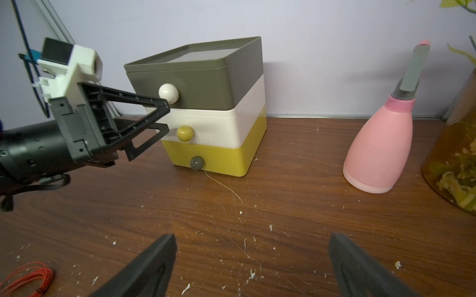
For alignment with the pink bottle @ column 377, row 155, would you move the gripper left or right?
right
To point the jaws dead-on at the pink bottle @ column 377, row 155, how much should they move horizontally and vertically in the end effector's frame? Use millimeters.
Right: 201 mm and down: 34 mm.
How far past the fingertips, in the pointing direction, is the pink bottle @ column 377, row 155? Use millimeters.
Approximately 165 mm.
